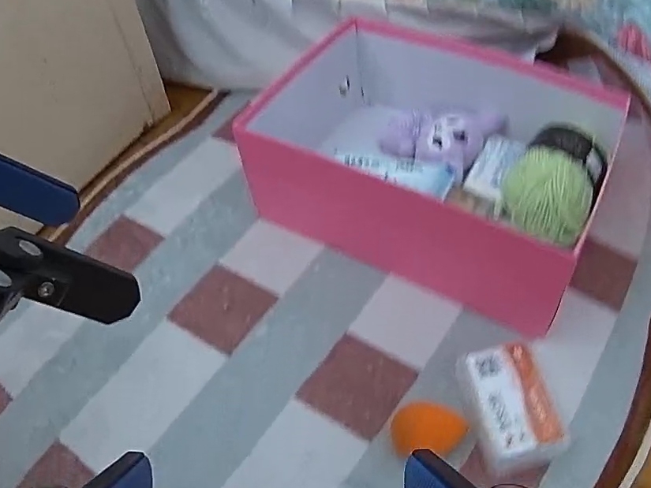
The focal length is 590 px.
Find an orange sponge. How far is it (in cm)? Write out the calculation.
Location: (421, 426)
Endpoints: (390, 429), (467, 429)
Span in the image = 467 - 390 = 77 px
True span ~ 5.2 cm
Depth = focal length * true span / span in the image = 590 * 5.2 / 77 = 39.8 cm
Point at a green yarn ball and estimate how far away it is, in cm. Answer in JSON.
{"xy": [548, 191], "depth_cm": 41.7}
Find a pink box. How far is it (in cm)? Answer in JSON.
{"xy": [368, 70], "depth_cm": 56.0}
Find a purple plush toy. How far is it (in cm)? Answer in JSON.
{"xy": [451, 138], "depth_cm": 49.9}
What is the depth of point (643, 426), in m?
0.372
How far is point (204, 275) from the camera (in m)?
0.506
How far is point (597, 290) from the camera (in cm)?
44.0
